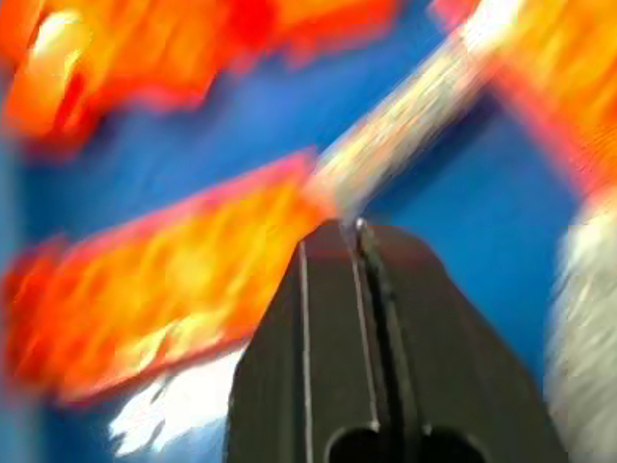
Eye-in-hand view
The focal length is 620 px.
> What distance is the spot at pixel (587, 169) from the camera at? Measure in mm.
132 mm, roughly.
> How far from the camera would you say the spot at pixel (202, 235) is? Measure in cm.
I'd say 12.8 cm.
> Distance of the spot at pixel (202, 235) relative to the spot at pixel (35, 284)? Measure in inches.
Best guess: 1.5 in.
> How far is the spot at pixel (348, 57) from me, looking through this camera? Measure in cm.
Approximately 15.8 cm.
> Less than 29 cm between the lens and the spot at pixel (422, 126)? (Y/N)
Y.
